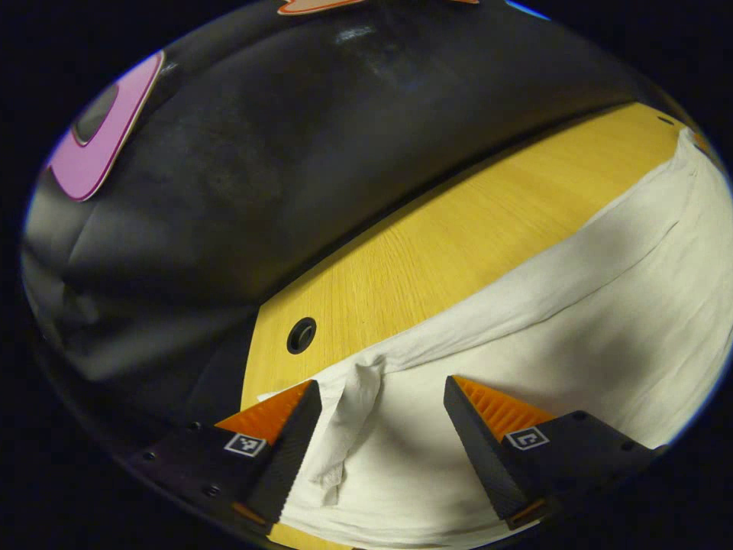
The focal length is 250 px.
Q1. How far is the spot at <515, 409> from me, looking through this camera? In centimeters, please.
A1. 8.2 cm

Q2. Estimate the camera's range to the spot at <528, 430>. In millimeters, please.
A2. 59 mm

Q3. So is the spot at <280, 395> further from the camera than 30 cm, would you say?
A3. no

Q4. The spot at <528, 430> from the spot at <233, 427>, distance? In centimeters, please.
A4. 12.3 cm

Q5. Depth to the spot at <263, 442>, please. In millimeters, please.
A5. 66 mm

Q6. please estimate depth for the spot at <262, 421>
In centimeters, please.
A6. 8.6 cm

